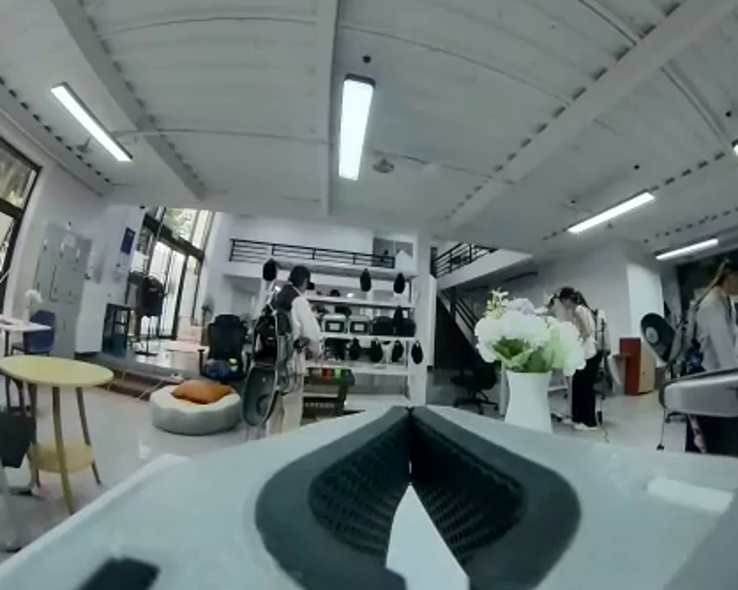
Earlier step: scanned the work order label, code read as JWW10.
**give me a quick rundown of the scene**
It's a bright indoor space with a white ceiling, strip lights and tall windows on the left. A dark gripper is in the foreground over a pale surface, with a vase of flowers just beyond it. Several people are standing further back, near shelves holding dark items, and there's a round yellow table on the left.

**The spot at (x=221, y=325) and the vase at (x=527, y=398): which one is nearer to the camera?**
vase at (x=527, y=398)

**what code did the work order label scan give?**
The work order label read JWW10.

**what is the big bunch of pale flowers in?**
in a white vase

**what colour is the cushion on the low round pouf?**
The cushion is orange.

